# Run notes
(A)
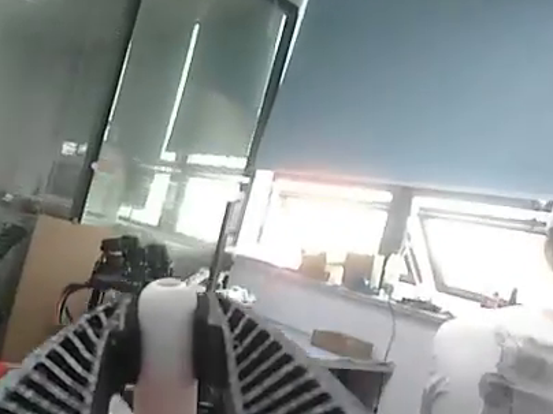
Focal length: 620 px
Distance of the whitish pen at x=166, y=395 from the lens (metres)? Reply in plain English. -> From where the picture was taken, the whitish pen at x=166, y=395 is about 0.13m away.
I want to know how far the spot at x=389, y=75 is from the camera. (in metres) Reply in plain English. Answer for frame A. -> The camera is separated from the spot at x=389, y=75 by 2.89m.
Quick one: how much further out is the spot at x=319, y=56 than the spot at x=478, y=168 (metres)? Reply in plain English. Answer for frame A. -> The spot at x=319, y=56 is more remote from the camera than the spot at x=478, y=168 by 0.71m.
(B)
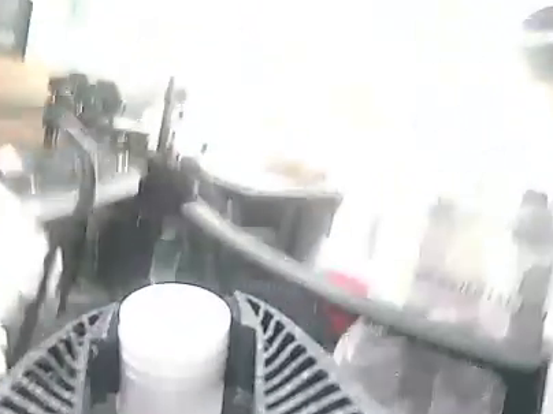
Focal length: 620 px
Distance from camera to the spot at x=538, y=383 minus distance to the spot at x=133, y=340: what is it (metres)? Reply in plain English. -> In this image, the spot at x=538, y=383 is behind the spot at x=133, y=340 by roughly 0.52m.
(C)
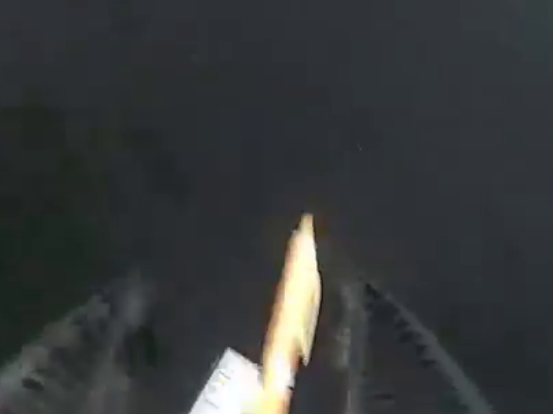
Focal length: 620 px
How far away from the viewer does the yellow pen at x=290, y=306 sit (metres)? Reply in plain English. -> Along the camera's viewing axis, the yellow pen at x=290, y=306 is 0.27m out.
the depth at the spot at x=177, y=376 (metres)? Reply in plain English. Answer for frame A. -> Judging by eye, the spot at x=177, y=376 is 0.13m from the camera.
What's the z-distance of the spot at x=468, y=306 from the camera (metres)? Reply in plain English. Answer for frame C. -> The camera is separated from the spot at x=468, y=306 by 0.30m.
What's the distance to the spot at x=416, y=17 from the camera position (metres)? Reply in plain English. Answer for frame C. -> The distance between the lens and the spot at x=416, y=17 is 0.36m.
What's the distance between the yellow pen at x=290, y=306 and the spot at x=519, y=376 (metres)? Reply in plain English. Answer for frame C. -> distance from the yellow pen at x=290, y=306 to the spot at x=519, y=376 is roughly 0.11m
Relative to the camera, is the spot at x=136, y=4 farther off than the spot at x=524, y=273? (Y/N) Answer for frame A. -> Y.
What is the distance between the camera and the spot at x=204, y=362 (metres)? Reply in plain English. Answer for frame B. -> The spot at x=204, y=362 has a depth from the camera of 0.12m.
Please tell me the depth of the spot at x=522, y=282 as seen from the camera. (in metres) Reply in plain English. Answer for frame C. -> The distance from the camera to the spot at x=522, y=282 is 0.31m.
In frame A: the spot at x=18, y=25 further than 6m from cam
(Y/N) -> N.
